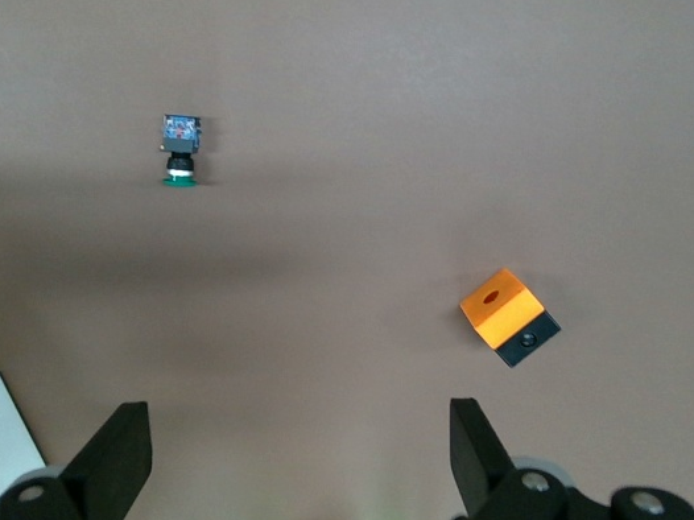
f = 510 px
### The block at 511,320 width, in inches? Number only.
3.6

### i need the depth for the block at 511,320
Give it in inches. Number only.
21.8

